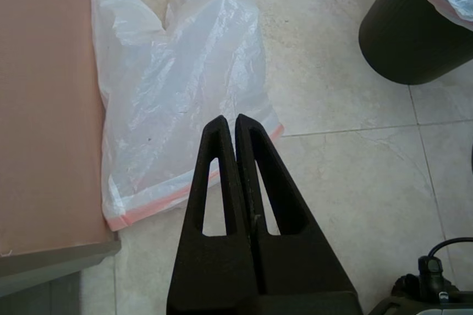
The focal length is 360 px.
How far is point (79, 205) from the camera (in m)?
0.48
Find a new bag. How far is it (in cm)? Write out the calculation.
Pixel: (174, 106)
Edge pixels: (102, 99), (265, 90)
Apparent size = sqrt((265 - 102)^2 + (99 - 90)^2) = 163 px
Real size ≈ 27.2 cm
Depth = focal length * real size / apparent size = 360 * 27.2 / 163 = 60.1 cm
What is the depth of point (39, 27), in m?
0.41
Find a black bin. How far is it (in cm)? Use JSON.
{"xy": [405, 44], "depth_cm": 62.6}
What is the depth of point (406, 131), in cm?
70.9
